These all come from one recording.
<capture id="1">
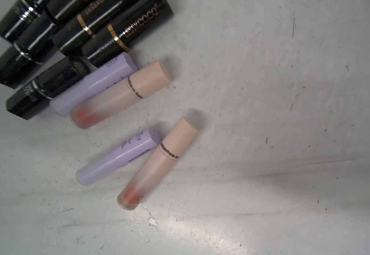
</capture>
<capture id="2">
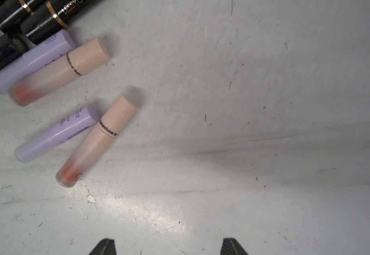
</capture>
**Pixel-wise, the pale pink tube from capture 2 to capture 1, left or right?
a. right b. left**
a

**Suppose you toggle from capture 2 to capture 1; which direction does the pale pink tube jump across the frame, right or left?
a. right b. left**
a

